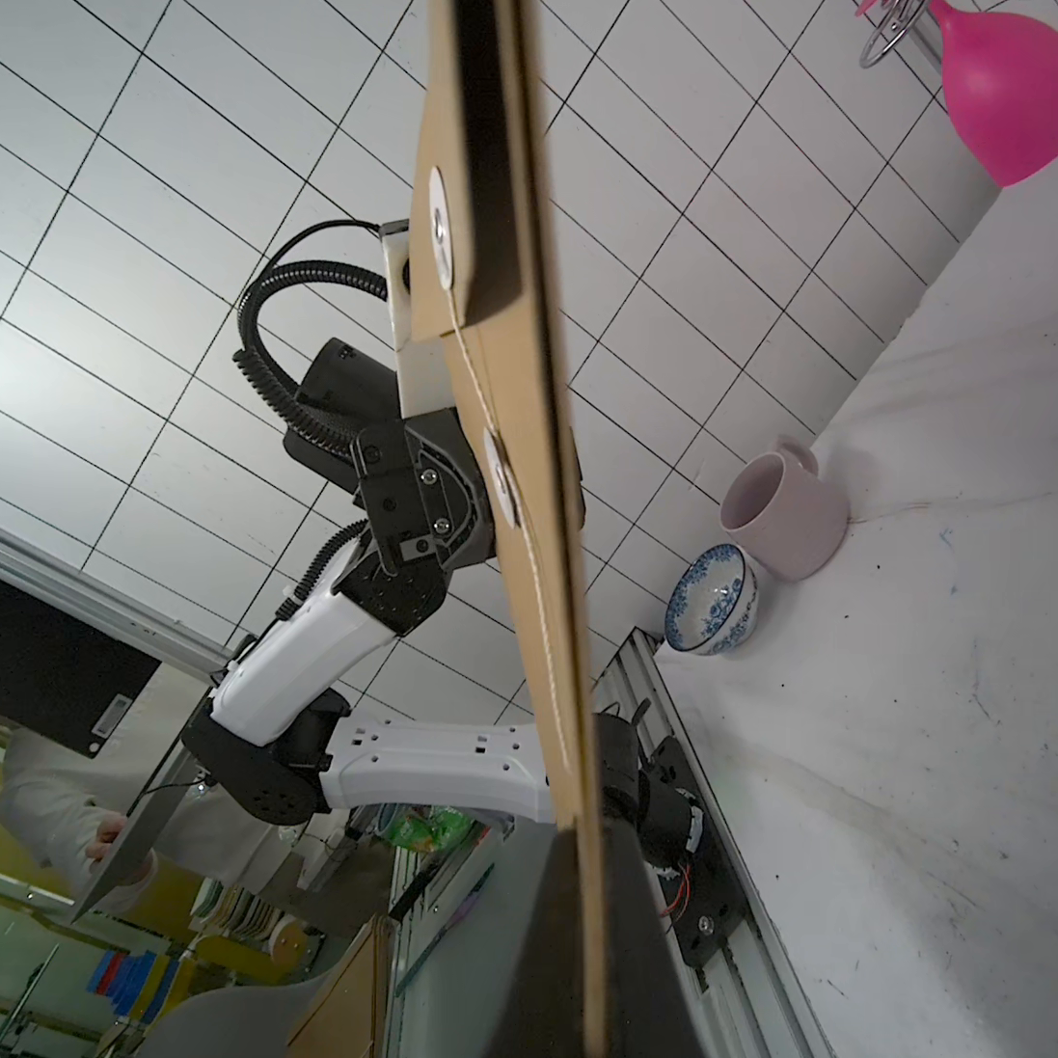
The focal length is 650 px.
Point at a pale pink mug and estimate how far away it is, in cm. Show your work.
Location: (783, 509)
Opposite edges: (744, 467), (831, 555)
Span in pixels = sqrt((831 - 744)^2 + (555 - 467)^2) = 124 px
Physical span: about 12.4 cm
Depth = focal length * physical span / span in pixels = 650 * 12.4 / 124 = 65.0 cm
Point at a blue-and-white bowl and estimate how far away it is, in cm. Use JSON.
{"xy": [718, 594], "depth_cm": 72.4}
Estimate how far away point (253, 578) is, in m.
0.772
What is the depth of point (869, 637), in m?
0.547
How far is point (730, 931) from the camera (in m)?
0.502
